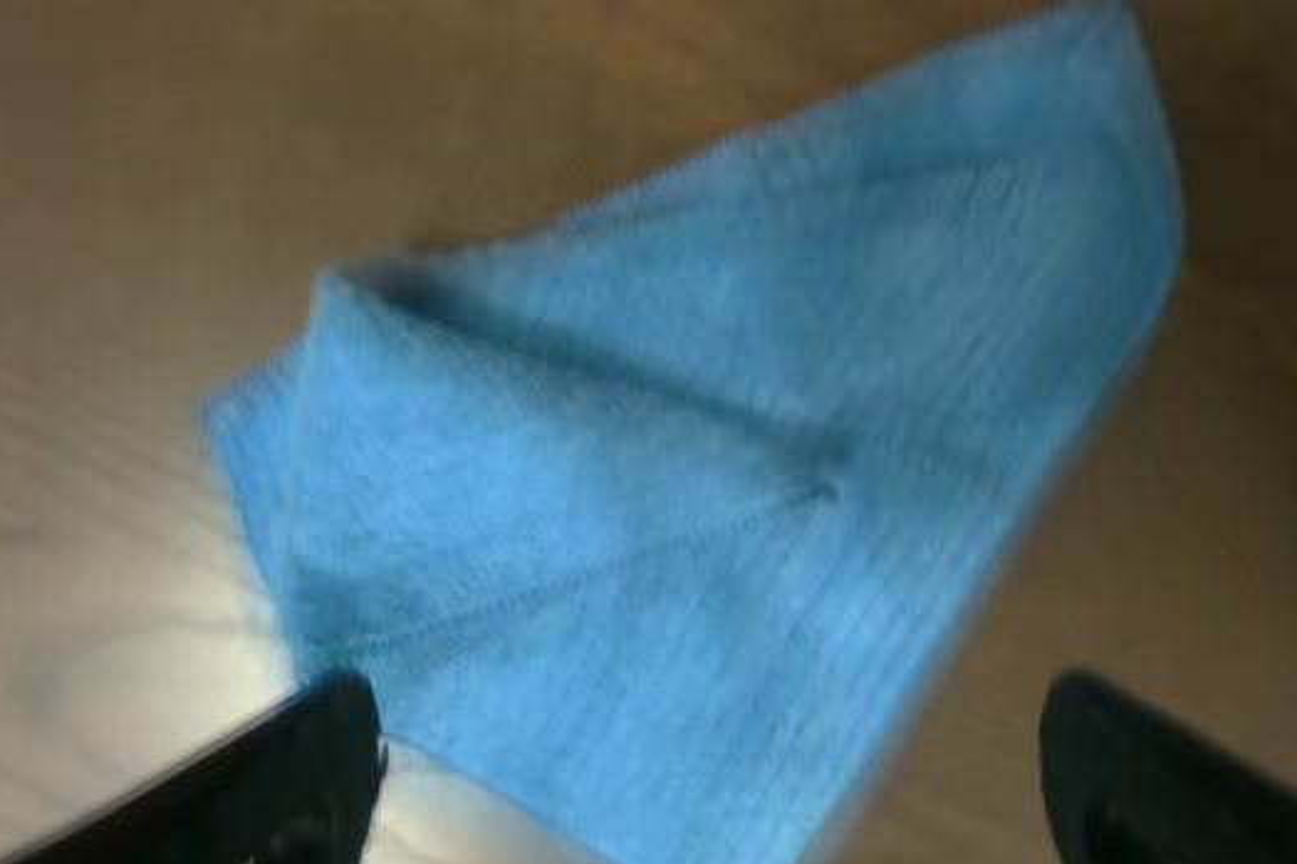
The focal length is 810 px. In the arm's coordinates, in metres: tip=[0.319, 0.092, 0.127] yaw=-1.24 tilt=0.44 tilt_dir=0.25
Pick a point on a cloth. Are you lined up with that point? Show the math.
Cloth: pixel (642, 449)
Going straight down, the gripper lands at: (682, 565)
Gap right in the picture ≈ -0.012 m
Gap up in the picture ≈ 0.034 m
Picture right, in the arm's axes = (cos(yaw), sin(yaw)) = (cos(-1.24), sin(-1.24)) = (0.325, -0.946)
Picture up, in the arm's axes = (-sin(yaw), cos(yaw)) = (0.946, 0.325)
Move = gap right × picture right + gap up × picture up = -0.012 × (0.325, -0.946) + 0.034 × (0.946, 0.325) = (0.028, 0.022) m
New position = tip + move = (0.319, 0.092) + (0.028, 0.022) = (0.347, 0.114) m
Length of the move = √(0.028² + 0.022²) = 0.036 m
Lined up (within 0.02 m)? 0.036 ≥ 0.02, so no
